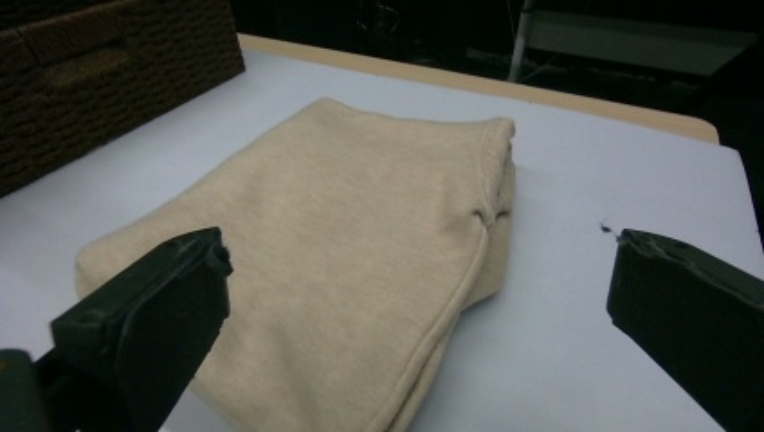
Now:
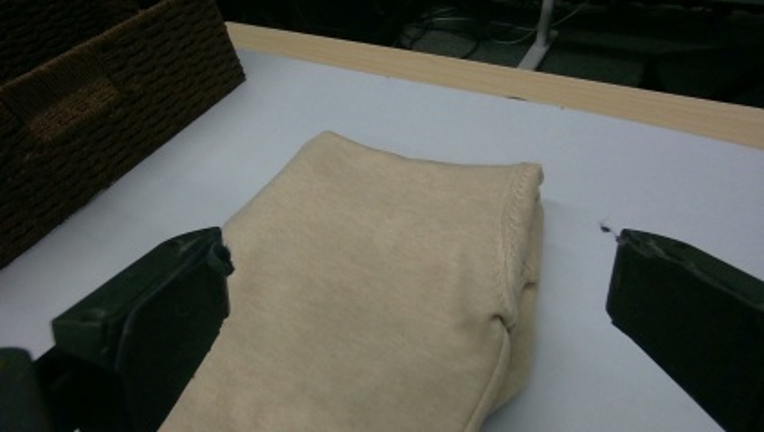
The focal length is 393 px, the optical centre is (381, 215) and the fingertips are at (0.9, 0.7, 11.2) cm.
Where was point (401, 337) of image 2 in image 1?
[390, 240]
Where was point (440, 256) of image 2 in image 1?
[427, 181]
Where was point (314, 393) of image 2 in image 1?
[308, 281]
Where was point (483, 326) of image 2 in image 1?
[465, 222]
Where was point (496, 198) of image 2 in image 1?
[475, 141]
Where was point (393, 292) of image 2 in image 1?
[384, 208]
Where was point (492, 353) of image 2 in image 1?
[473, 242]
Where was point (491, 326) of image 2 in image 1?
[471, 220]
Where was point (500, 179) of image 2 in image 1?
[478, 128]
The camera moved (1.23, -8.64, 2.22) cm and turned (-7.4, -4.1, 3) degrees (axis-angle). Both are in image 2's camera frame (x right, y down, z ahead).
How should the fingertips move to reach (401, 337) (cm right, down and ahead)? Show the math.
In image 1: (390, 240)
Lens distortion: small
With the camera's turn undone = (390, 240) rotated by (7.4, 4.1, -3) degrees = (418, 188)
Parallax in y = 188 − 337 = -149 px
Pixels from centre = 188 − 215 = -27 px
Depth = (focal length × move down − pixels from centre × move ahead) ÷ parallax = (393 × (-8.64) − (-27) × 2.22) ÷ (-149) = (-3395.52 − (-59.94)) ÷ (-149) = -3335.58 ÷ (-149) = 22.4 cm
Right of the camera = (x − centre x) × depth ÷ focal length = (401 − 381) × 22.4 ÷ 393 = 1.1 cm
Down from the camera = (y − centre y) × depth ÷ focal length = (337 − 215) × 22.4 ÷ 393 = 7.0 cm
From the fingertips = (right, down, depth) − fingertips = (1.1, 7.0, 22.4) − (0.9, 0.7, 11.2) = (0.2, 6.3, 11.2) cm
Would closing now pinch that exact spot? no
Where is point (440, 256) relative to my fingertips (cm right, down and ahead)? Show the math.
In image 1: (427, 181)
Lens distortion: small
With the camera's turn undone = (427, 181) rotated by (7.4, 4.1, -3) degrees = (454, 125)
Parallax in y = 125 − 256 = -131 px
Pixels from centre = 125 − 215 = -90 px
Depth = (focal length × move down − pixels from centre × move ahead) ÷ parallax = (393 × (-8.64) − (-90) × 2.22) ÷ (-131) = (-3395.52 − (-199.8)) ÷ (-131) = -3195.72 ÷ (-131) = 24.4 cm
Right of the camera = (x − centre x) × depth ÷ focal length = (440 − 381) × 24.4 ÷ 393 = 3.7 cm
Down from the camera = (y − centre y) × depth ÷ focal length = (256 − 215) × 24.4 ÷ 393 = 2.5 cm
From the fingertips = (right, down, depth) − fingertips = (3.7, 2.5, 24.4) − (0.9, 0.7, 11.2) = (2.8, 1.8, 13.2) cm
Would closing now pinch that exact spot? no
